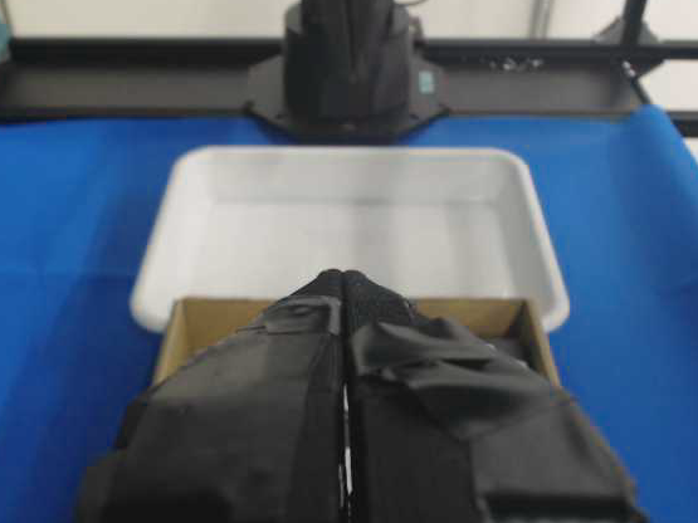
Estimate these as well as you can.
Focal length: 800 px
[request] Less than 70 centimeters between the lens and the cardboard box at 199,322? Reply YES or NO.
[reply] YES
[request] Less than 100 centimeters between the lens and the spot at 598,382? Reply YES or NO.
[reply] YES
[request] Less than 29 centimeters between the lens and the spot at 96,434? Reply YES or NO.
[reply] NO
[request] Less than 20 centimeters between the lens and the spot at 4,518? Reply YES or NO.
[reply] NO
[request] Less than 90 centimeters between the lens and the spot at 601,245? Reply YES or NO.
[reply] YES
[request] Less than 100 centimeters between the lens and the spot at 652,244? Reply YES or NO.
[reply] YES
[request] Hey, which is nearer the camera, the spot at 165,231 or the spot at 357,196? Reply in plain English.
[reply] The spot at 165,231 is closer to the camera.
